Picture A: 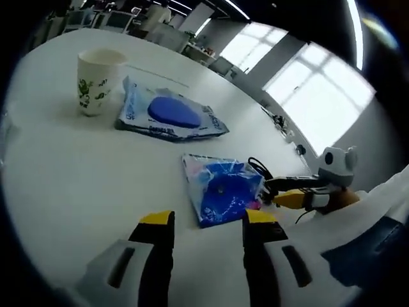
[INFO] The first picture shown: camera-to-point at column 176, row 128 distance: 21.5 centimetres
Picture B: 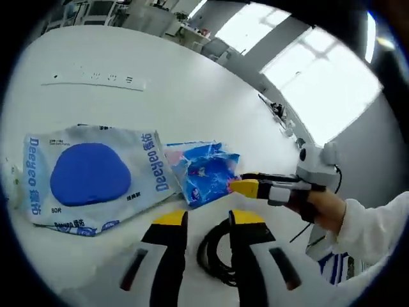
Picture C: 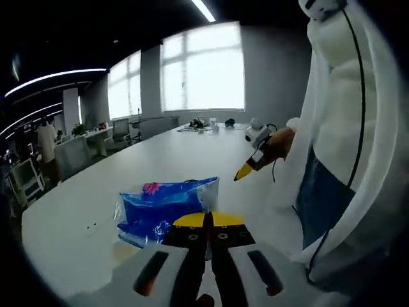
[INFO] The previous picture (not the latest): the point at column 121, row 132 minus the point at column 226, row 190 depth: -7.5 centimetres
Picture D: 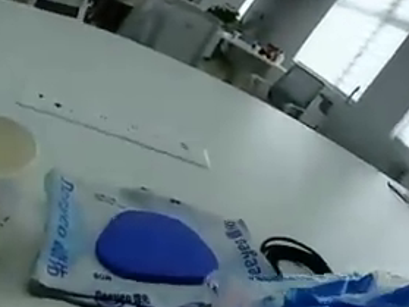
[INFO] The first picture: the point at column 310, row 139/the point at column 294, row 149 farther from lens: the point at column 310, row 139
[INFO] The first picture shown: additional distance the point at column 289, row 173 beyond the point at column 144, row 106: 30.8 centimetres
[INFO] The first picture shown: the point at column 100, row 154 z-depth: 11.6 centimetres
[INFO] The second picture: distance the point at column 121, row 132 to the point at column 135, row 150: 3.2 centimetres
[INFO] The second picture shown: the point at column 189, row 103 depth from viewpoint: 31.7 centimetres
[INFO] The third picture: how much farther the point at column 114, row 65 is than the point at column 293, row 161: 241.6 centimetres
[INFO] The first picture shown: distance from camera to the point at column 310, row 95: 169.3 centimetres
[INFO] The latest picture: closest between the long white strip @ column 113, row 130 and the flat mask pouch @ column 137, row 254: the flat mask pouch
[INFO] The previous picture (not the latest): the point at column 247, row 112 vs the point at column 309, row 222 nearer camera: the point at column 309, row 222
